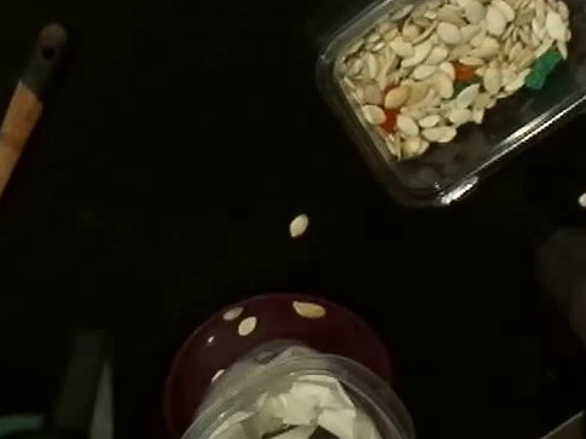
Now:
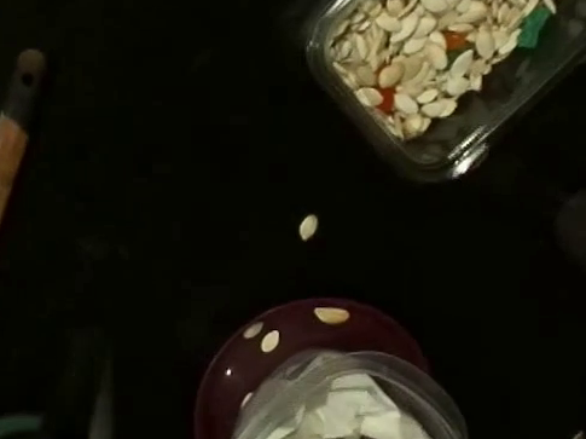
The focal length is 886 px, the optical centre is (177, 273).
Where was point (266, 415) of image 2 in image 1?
[231, 396]
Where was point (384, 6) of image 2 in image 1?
[400, 31]
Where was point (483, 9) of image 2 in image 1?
[496, 46]
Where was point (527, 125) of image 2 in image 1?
[524, 158]
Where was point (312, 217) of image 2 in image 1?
[303, 216]
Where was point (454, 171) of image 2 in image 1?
[442, 199]
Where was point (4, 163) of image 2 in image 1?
[17, 129]
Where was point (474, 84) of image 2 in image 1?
[476, 116]
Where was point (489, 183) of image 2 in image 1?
[479, 207]
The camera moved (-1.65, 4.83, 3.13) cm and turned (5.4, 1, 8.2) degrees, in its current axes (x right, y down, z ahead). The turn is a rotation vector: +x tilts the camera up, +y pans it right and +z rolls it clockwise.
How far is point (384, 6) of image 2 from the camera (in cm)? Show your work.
In image 1: (400, 31)
Lens distortion: small
With the camera's turn undone = (400, 31) rotated by (-5.4, -1, -8.2) degrees = (349, 92)
Disparity in y = 92 - 6 = 86 px
Pixels from centre = 92 - 273 = -181 px
Depth = (focal length * move down - pixels from centre * move ahead) / disparity = (886 * 4.83 - (-181) * 3.13) / 86 = (4279.38 - (-566.53)) / 86 = 4845.91 / 86 = 56.3 cm
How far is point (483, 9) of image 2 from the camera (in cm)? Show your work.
In image 1: (496, 46)
Lens distortion: small
With the camera's turn undone = (496, 46) rotated by (-5.4, -1, -8.2) degrees = (443, 93)
Disparity in y = 93 - 9 = 84 px
Pixels from centre = 93 - 273 = -180 px
Depth = (focal length * move down - pixels from centre * move ahead) / disparity = (886 * 4.83 - (-180) * 3.13) / 84 = (4279.38 - (-563.4)) / 84 = 4842.78 / 84 = 57.7 cm
